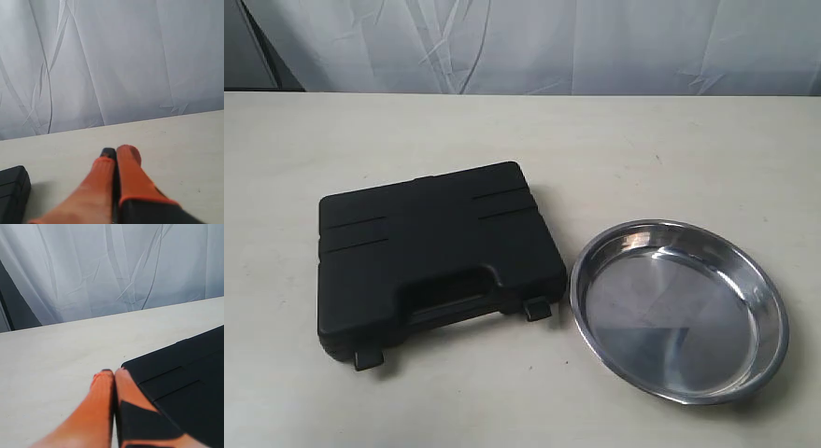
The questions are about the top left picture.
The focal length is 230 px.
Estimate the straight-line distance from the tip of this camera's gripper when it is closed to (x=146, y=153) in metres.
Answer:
0.436

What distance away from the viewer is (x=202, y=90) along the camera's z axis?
0.732 meters

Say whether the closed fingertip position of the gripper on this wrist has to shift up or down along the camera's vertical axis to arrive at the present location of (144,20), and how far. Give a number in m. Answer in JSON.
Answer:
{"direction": "up", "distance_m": 0.300}

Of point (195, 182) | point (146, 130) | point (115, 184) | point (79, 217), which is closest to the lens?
point (79, 217)

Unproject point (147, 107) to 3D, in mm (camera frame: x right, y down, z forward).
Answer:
(121, -15, 788)

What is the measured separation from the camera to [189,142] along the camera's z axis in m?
0.549

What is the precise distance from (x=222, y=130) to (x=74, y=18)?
1.741ft

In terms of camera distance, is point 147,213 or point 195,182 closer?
point 147,213

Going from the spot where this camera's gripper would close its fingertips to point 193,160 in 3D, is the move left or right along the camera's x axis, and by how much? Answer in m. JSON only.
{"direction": "right", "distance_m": 0.168}

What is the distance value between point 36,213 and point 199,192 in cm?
30.0

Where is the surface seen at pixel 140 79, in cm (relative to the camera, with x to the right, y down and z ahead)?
(9.5, -10.7, 75.2)

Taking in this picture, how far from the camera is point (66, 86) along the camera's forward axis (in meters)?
0.812

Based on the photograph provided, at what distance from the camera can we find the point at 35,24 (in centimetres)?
73.8

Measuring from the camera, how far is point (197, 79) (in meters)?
0.721

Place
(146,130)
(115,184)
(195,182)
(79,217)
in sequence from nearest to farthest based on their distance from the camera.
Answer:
1. (79,217)
2. (115,184)
3. (195,182)
4. (146,130)

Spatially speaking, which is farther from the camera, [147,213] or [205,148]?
[205,148]

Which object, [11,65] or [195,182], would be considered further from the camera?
[11,65]

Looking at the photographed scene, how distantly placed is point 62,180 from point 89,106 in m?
0.350

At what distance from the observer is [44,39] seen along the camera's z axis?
2.471ft

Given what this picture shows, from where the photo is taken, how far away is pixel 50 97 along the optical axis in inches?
33.09

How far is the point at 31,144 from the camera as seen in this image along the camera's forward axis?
0.731 metres

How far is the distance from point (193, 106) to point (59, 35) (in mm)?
495

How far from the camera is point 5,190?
0.448m

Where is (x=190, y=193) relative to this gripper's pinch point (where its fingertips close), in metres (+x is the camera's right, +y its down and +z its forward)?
(0.134, 0.115, 0.285)

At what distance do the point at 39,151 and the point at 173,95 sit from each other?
1.483 ft

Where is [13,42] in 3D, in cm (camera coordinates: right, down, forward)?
(-33.0, -23.2, 77.5)
